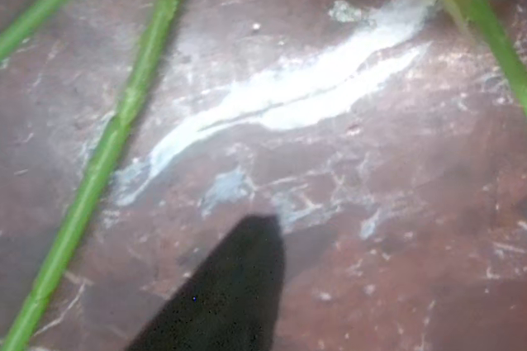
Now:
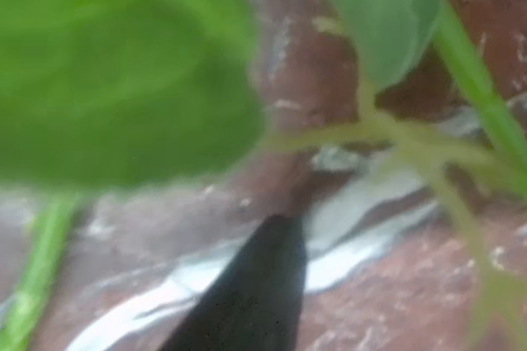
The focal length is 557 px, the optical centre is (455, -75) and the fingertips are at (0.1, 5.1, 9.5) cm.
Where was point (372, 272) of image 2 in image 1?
[370, 105]
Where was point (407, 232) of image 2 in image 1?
[396, 75]
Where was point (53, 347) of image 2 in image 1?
[142, 148]
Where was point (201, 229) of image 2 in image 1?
[251, 60]
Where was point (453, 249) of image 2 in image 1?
[429, 91]
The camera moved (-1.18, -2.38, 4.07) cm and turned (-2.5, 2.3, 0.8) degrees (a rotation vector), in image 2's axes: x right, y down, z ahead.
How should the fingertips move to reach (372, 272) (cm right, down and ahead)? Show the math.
Same point in image 1: (370, 105)
Lens distortion: small
Corrected for the turn = (370, 105) rotated by (2.5, -2.3, -0.8) degrees = (351, 81)
Shift in y = 81 - 272 = -191 px
Pixels from centre = 81 - (-75) = 156 px
Depth = (focal length * move down - pixels from centre * move ahead) / shift = (557 * (-2.38) - 156 * 4.07) / (-191) = (-1325.66 - 634.92) / (-191) = -1960.58 / (-191) = 10.3 cm
Right of the camera ≈ -1.5 cm
Down from the camera ≈ 6.0 cm
Offset = (right, down, depth) - fingertips = (-1.5, 6.0, 10.3) - (0.1, 5.1, 9.5) = (-1.6, 0.9, 0.8) cm
Would closing now pinch that exact spot? maybe
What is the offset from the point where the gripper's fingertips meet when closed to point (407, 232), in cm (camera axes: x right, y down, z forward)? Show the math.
Same point in image 1: (396, 75)
Lens distortion: small
Corrected for the turn = (396, 75) rotated by (2.5, -2.3, -0.8) degrees = (376, 51)
Shift in y = 51 - 232 = -181 px
Pixels from centre = 51 - (-75) = 126 px
Depth = (focal length * move down - pixels from centre * move ahead) / shift = (557 * (-2.38) - 126 * 4.07) / (-181) = (-1325.66 - 512.82) / (-181) = -1838.48 / (-181) = 10.2 cm
Right of the camera ≈ -0.9 cm
Down from the camera ≈ 5.3 cm
Offset = (right, down, depth) - fingertips = (-0.9, 5.3, 10.2) - (0.1, 5.1, 9.5) = (-1.0, 0.2, 0.7) cm
Would closing now pinch that exact spot? maybe
